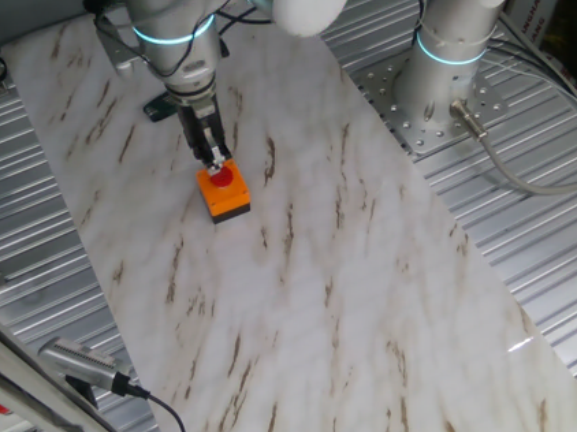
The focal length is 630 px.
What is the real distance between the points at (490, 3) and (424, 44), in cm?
14.5
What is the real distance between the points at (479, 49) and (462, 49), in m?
0.04
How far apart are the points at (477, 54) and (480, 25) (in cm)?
8.0
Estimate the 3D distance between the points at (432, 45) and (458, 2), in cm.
10.8
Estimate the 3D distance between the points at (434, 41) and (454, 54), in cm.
4.1
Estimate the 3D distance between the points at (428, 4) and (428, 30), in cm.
4.3
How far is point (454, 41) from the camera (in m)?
1.05
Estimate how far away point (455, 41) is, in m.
1.05
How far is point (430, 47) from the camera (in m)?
1.09
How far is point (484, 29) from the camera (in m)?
1.03
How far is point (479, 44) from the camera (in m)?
1.06
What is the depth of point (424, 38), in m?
1.09
